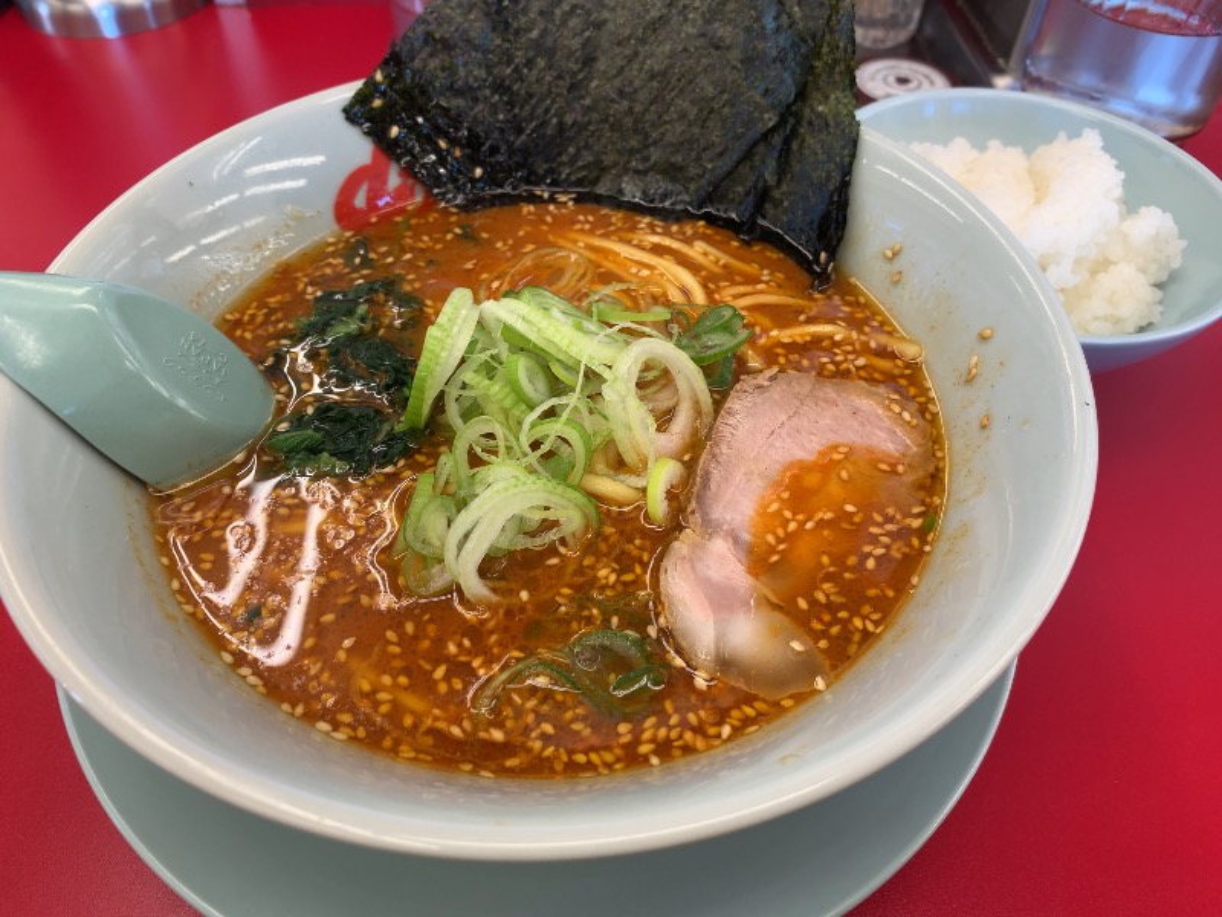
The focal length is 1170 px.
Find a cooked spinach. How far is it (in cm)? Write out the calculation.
Position in the image: (358, 375)
Endpoints: (330, 474), (379, 278)
Span in the image = √((379 − 330)² + (474 − 278)²) = 202 px
Real span ≈ 4.5 cm
Distance = focal length × real span / span in the image = 1170 × 4.5 / 202 = 26.1 cm
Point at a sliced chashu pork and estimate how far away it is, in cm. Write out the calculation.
Position in the image: (752, 483)
Endpoints: (700, 670), (843, 382)
Span in the image = √((843 − 700)² + (670 − 382)²) = 322 px
Real span ≈ 6.5 cm
Distance = focal length × real span / span in the image = 1170 × 6.5 / 322 = 23.6 cm
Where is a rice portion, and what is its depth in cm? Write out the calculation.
Position in the image: (1074, 223)
Endpoints: (955, 138), (1160, 300)
Span in the image = √((1160 − 955)² + (300 − 138)²) = 261 px
Real span ≈ 6.5 cm
Distance = focal length × real span / span in the image = 1170 × 6.5 / 261 = 29.1 cm
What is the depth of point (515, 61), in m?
0.288
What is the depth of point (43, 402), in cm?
20.6
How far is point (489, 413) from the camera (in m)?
0.238
